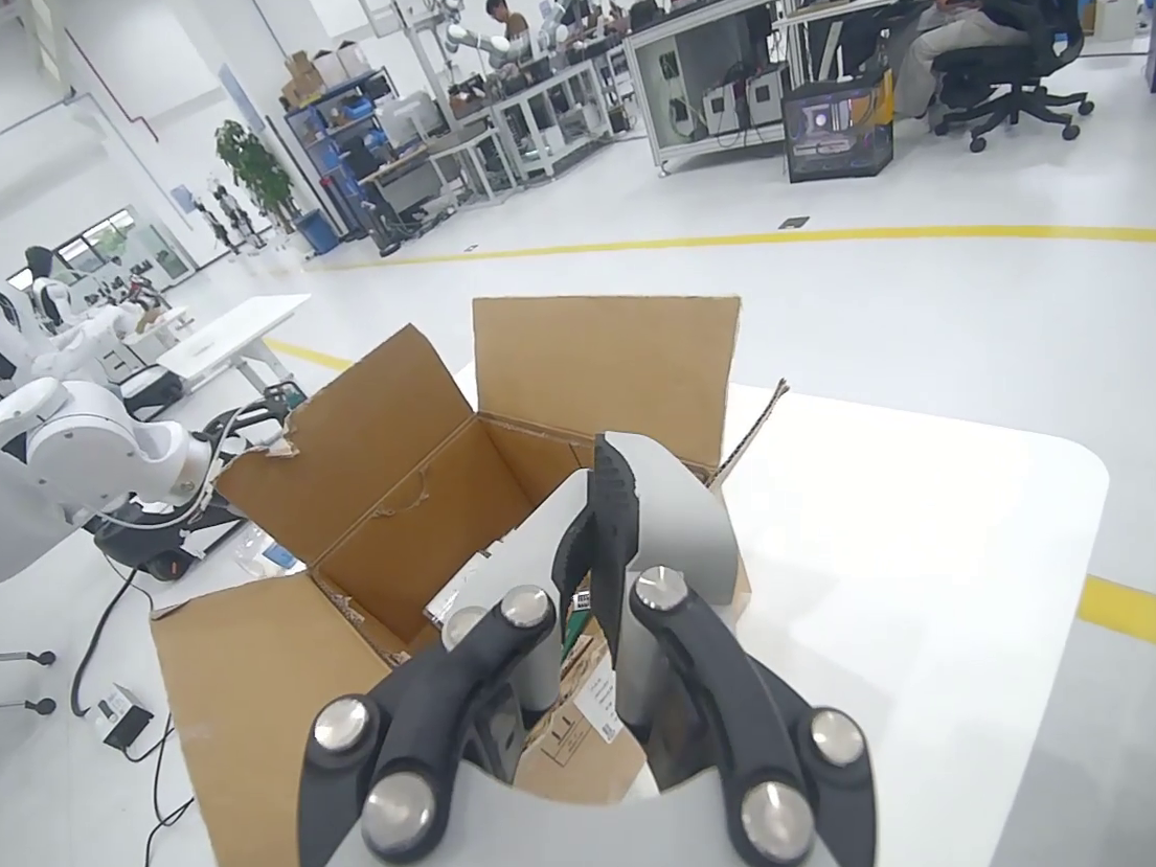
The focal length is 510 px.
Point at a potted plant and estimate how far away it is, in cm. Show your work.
Pixel: (253, 164)
Opposite edges: (219, 128), (296, 215)
Apparent size = √((296 - 219)² + (215 - 128)²) = 116 px
Physical size ≈ 110.0 cm
Distance from the camera = focal length · physical size / apparent size = 510 · 110.0 / 116 = 483.6 cm
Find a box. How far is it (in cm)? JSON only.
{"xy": [383, 482], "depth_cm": 45.7}
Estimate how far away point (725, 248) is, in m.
2.388
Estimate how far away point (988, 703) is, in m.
0.332
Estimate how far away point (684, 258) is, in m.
2.463
